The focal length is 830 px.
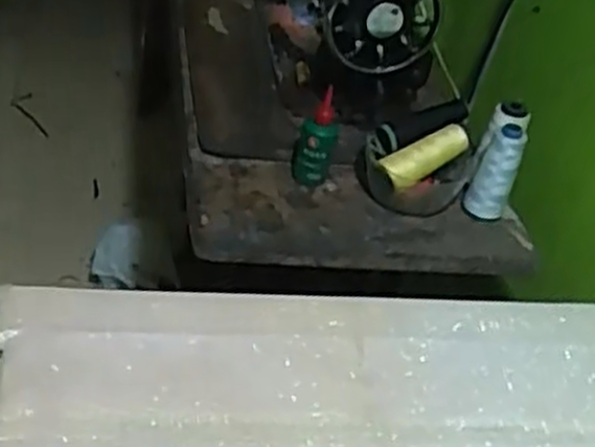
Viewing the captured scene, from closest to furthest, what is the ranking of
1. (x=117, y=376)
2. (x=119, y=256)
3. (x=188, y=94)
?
(x=117, y=376), (x=188, y=94), (x=119, y=256)

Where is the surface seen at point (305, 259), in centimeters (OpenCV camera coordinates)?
(0.8, 3.7, 88.7)

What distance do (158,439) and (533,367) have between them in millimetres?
352

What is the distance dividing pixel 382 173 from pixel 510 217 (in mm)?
165

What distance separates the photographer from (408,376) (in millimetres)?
758

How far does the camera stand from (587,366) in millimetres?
803

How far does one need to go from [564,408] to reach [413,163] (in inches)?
12.12

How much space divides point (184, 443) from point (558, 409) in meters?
0.332

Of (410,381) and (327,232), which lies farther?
(327,232)

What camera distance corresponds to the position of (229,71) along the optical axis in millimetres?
1101

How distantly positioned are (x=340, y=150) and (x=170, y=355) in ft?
1.204

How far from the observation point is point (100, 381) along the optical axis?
0.680 m

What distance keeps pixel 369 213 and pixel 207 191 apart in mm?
183

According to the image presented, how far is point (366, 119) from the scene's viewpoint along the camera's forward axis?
1.087 metres

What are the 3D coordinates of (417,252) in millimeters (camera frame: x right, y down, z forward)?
(126, 31, 910)

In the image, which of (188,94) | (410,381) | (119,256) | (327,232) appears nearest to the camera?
(410,381)

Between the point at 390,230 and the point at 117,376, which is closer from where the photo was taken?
the point at 117,376

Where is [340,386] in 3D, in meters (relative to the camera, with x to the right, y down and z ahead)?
(0.036, 0.141, 0.734)

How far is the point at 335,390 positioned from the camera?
2.392ft

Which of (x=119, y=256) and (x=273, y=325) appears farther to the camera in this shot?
(x=119, y=256)

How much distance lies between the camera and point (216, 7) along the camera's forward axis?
3.882 ft

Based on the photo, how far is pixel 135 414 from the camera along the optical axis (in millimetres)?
668

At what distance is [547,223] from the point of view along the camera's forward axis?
988 mm
